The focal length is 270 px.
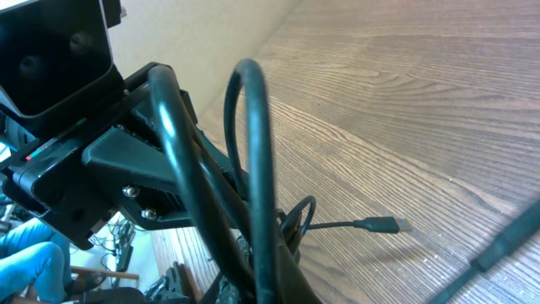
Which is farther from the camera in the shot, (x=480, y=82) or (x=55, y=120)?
(x=480, y=82)

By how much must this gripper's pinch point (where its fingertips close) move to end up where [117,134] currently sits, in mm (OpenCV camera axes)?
(-68, -42, 29)

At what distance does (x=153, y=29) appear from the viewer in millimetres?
695

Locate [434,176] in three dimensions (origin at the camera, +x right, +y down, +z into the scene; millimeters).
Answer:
(195, 31, 319)

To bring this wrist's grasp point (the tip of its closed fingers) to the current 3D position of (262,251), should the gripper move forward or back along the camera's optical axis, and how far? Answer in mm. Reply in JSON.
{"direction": "back", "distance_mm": 33}

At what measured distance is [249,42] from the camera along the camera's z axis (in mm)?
830

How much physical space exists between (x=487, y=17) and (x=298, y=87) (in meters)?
0.330

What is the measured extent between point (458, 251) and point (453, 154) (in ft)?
0.368

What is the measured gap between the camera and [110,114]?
5.27 inches

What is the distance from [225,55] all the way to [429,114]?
60.5 centimetres

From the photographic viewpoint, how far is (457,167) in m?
0.309

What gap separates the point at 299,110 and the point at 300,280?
1.644 ft

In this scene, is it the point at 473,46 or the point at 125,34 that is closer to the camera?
the point at 473,46

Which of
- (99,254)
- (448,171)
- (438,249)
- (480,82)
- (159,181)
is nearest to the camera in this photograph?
(159,181)

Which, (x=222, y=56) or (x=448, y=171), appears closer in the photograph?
(x=448, y=171)

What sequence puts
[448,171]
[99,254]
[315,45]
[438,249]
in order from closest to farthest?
[438,249], [448,171], [315,45], [99,254]

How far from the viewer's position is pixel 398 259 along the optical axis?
294mm

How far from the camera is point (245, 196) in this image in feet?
0.405

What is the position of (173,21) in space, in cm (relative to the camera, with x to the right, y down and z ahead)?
(-24.6, -33.6, 71.0)

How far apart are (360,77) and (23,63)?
484mm

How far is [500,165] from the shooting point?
284mm

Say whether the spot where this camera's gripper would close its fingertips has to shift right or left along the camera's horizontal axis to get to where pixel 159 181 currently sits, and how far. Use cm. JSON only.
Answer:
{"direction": "left", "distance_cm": 4.6}

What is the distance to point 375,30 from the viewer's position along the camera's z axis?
21.32 inches

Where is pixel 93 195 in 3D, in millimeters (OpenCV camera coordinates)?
(-84, 22, 131)

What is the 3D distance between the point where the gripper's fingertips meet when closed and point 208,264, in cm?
41.4

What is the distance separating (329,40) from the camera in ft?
2.052

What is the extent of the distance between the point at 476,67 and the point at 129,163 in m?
0.435
